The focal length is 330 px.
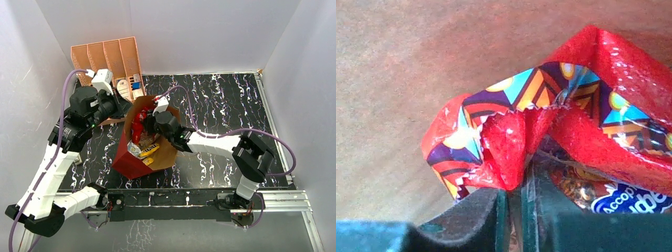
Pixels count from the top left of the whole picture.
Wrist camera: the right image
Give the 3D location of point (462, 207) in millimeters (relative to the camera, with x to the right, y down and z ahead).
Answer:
(-11, 22, 91)

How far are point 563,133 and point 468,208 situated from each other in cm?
5.3

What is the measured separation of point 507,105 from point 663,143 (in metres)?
0.060

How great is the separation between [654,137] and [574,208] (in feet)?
0.162

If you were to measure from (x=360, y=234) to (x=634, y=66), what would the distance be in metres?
0.115

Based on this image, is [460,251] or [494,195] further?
[494,195]

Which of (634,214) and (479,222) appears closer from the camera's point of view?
(634,214)

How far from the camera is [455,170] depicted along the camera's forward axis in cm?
11.5

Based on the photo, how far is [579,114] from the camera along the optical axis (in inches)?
4.94

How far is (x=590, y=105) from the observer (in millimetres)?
125

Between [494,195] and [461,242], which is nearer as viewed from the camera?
[461,242]

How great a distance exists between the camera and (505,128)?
107mm

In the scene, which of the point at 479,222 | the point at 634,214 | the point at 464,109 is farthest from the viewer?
the point at 464,109

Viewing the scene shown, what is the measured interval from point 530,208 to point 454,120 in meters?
0.040

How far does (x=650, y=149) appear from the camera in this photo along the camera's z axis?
0.115 m

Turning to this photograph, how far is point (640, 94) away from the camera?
12.1 cm

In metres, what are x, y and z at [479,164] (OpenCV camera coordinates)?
(-0.008, 0.013, 0.111)

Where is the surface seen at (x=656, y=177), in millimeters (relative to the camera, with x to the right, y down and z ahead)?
(57, 19, 117)

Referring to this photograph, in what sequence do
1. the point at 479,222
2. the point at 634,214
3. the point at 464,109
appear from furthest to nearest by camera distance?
the point at 464,109 → the point at 479,222 → the point at 634,214

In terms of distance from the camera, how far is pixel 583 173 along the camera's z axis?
135 mm

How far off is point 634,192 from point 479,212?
0.265 ft

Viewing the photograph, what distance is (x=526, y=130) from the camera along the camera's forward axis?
0.353 feet

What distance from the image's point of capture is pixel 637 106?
0.119 meters
